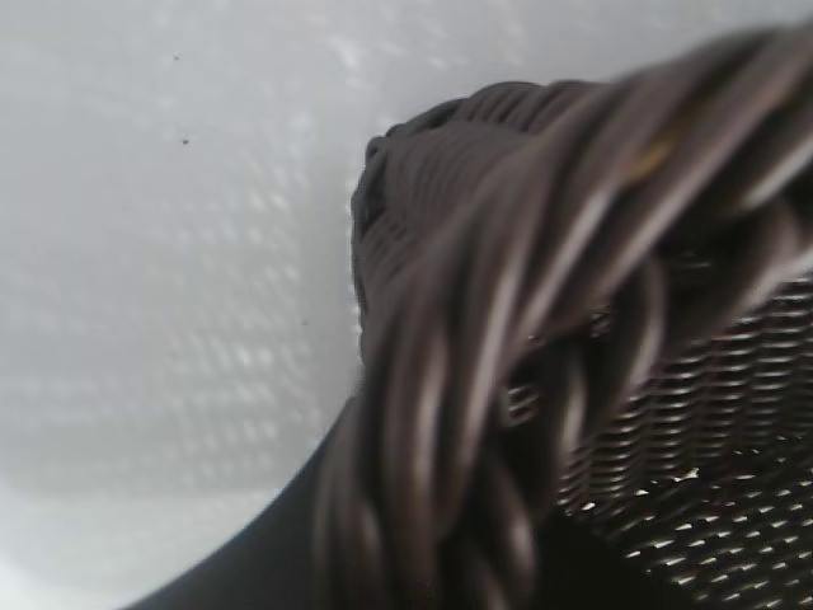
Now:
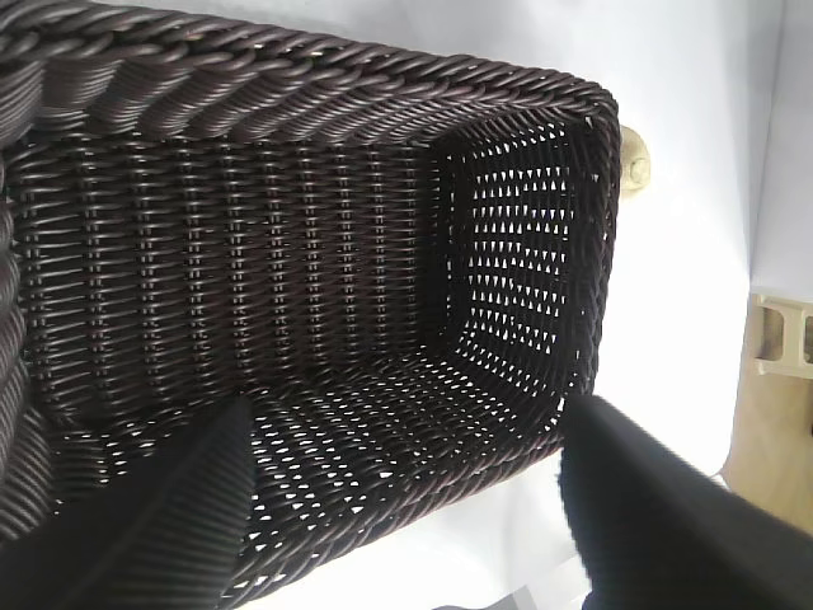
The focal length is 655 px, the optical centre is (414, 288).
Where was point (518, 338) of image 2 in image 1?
out of view
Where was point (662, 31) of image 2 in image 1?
out of view
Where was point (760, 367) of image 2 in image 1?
out of view
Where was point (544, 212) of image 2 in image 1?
out of view
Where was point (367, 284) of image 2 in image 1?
out of view
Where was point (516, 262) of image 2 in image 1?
out of view
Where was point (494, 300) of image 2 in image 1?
out of view
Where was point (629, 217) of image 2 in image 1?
out of view
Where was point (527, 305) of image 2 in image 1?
out of view
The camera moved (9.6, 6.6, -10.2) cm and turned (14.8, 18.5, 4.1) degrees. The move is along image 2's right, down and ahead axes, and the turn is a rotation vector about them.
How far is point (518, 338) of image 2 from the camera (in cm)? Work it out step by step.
Same point in image 1: out of view, so can't triangulate
Depth ~ 34.3 cm
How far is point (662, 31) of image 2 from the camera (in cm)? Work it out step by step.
Same point in image 1: out of view, so can't triangulate
Depth ~ 49.4 cm
